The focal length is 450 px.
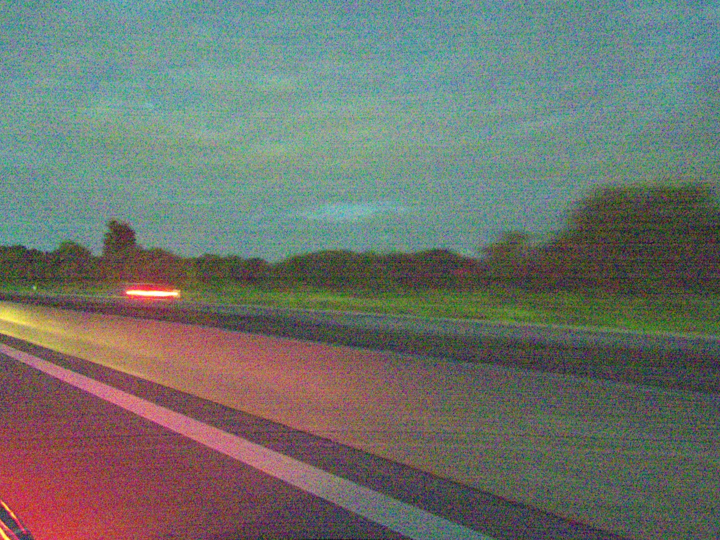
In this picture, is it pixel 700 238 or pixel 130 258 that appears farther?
pixel 130 258

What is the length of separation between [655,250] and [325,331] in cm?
2076

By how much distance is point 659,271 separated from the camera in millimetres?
22469

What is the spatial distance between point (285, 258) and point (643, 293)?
27.2m

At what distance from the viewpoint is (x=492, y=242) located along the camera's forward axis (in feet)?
95.5

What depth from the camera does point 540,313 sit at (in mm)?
25040

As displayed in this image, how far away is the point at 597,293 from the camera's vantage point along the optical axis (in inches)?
966

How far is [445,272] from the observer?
3029 cm

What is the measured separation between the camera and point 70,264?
76878 millimetres

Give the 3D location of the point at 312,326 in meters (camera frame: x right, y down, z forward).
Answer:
(-0.94, 1.07, 8.78)

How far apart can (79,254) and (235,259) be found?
45949 millimetres

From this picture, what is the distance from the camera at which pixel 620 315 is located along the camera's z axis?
22576mm

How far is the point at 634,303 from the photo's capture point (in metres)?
23.1

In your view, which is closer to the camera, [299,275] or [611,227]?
[611,227]

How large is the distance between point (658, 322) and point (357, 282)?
19409mm

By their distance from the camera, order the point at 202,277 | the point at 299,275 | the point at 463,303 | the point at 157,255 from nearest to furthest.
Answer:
the point at 463,303 → the point at 299,275 → the point at 202,277 → the point at 157,255

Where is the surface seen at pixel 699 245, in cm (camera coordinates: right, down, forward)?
(1577, -110, 2171)

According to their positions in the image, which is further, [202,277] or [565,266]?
[202,277]

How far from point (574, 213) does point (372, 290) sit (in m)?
14.5

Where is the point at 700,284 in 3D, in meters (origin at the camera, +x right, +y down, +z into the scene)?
(15.96, 0.64, 21.89)

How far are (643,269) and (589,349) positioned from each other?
2050cm

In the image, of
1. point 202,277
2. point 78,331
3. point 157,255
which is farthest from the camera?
point 157,255

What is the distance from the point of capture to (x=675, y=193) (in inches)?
907
